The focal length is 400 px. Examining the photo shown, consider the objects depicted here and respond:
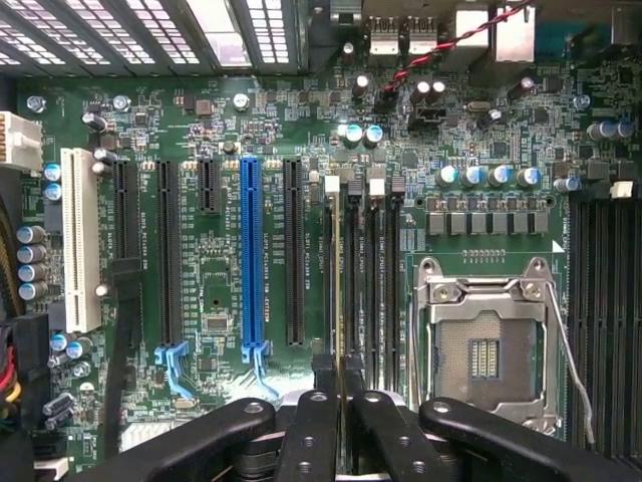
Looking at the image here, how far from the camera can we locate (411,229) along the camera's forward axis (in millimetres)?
198

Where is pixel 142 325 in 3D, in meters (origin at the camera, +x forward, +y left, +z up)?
(0.197, 0.089, -0.040)

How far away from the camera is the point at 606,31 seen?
0.176 m

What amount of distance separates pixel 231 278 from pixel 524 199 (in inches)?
6.00

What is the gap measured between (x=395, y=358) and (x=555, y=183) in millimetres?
120

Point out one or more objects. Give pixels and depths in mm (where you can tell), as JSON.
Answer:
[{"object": "socket", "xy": [487, 346], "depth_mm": 198}, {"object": "ram", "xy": [338, 302]}, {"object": "board", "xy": [216, 282], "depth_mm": 197}]

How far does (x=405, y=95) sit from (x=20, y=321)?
21.0cm

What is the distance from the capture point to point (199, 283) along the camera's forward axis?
0.197 metres

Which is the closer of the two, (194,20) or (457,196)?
(194,20)

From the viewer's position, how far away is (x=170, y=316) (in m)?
0.191

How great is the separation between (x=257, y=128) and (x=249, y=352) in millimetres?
109

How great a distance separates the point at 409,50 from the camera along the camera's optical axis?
0.181 m

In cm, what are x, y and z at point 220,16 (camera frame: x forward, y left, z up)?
(14.3, 3.7, 8.4)

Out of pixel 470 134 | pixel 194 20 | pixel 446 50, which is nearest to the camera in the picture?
pixel 194 20

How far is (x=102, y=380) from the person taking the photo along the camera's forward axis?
0.652ft

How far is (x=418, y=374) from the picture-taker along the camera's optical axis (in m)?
0.198

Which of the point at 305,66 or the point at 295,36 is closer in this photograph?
the point at 295,36

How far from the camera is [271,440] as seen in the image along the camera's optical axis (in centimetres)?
9.5
